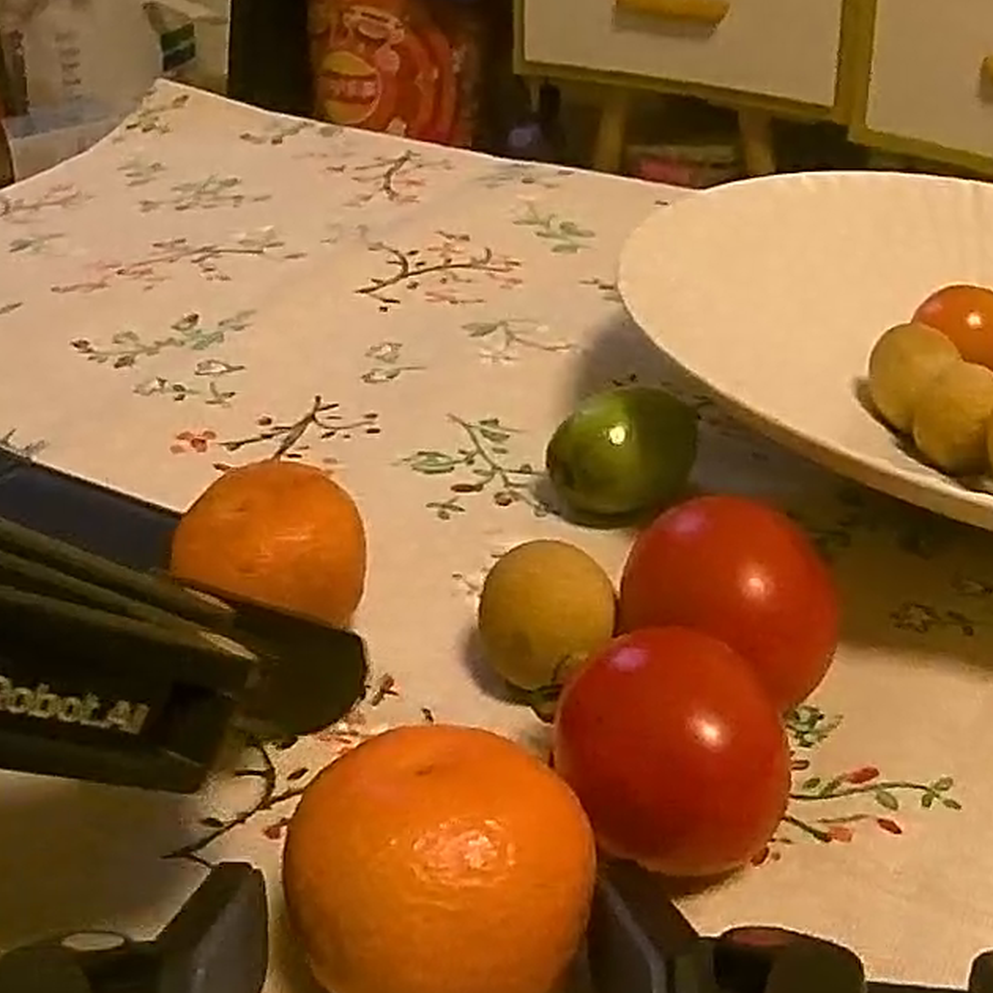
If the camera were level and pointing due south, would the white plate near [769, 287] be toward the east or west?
west
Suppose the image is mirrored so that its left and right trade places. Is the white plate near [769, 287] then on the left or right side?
left
